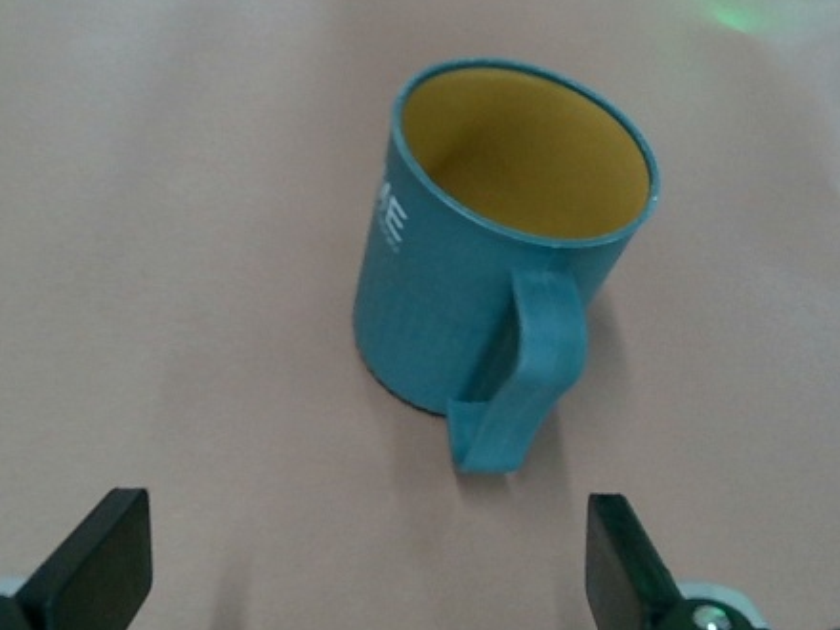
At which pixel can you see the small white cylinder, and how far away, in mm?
not in view
